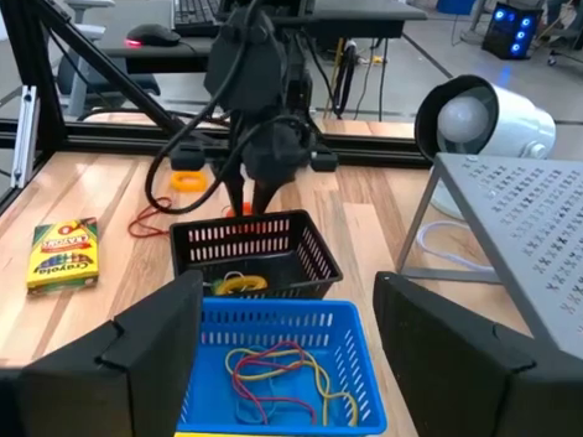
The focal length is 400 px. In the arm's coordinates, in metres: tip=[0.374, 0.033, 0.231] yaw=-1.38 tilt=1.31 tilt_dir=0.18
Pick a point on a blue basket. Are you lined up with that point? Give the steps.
Blue basket: pixel (243, 322)
Spot straight below the gripper: below the picture
Error right in the picture ≈ -0.009 m
Error up in the picture ≈ 0.157 m
Picture right, in the arm's axes = (cos(yaw), sin(yaw)) = (cos(-1.38), sin(-1.38)) = (0.190, -0.982)
Picture up, in the arm's axes = (-sin(yaw), cos(yaw)) = (0.982, 0.190)
Move = error right · picture right + error up · picture up = -0.009 · (0.190, -0.982) + 0.157 · (0.982, 0.190) = (0.152, 0.039) m
Target = tip + move = (0.374, 0.033) + (0.152, 0.039) = (0.526, 0.072) m
Distance to move = √(0.152² + 0.039²) = 0.157 m
Lined up (within 0.02 m)? 0.157 ≥ 0.02, so no
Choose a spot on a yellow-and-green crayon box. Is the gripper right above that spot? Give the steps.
Yellow-and-green crayon box: pixel (64, 254)
Spot straight below the gripper: below the picture
Error right in the picture ≈ -0.211 m
Error up in the picture ≈ 0.262 m
Picture right, in the arm's axes = (cos(yaw), sin(yaw)) = (cos(-1.38), sin(-1.38)) = (0.190, -0.982)
Picture up, in the arm's axes = (-sin(yaw), cos(yaw)) = (0.982, 0.190)
Move = error right · picture right + error up · picture up = -0.211 · (0.190, -0.982) + 0.262 · (0.982, 0.190) = (0.217, 0.257) m
Target = tip + move = (0.374, 0.033) + (0.217, 0.257) = (0.591, 0.290) m
Distance to move = √(0.217² + 0.257²) = 0.336 m
Lined up (within 0.02 m)? 0.336 ≥ 0.02, so no
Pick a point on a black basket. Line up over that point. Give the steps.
Black basket: pixel (267, 245)
Spot straight below the gripper: below the picture
Error right in the picture ≈ 0.017 m
Error up in the picture ≈ 0.278 m
Picture right, in the arm's axes = (cos(yaw), sin(yaw)) = (cos(-1.38), sin(-1.38)) = (0.190, -0.982)
Picture up, in the arm's axes = (-sin(yaw), cos(yaw)) = (0.982, 0.190)
Move = error right · picture right + error up · picture up = 0.017 · (0.190, -0.982) + 0.278 · (0.982, 0.190) = (0.276, 0.036) m
Target = tip + move = (0.374, 0.033) + (0.276, 0.036) = (0.650, 0.069) m
Distance to move = √(0.276² + 0.036²) = 0.278 m
Lined up to begin with (within 0.02 m)? 0.278 ≥ 0.02, so no
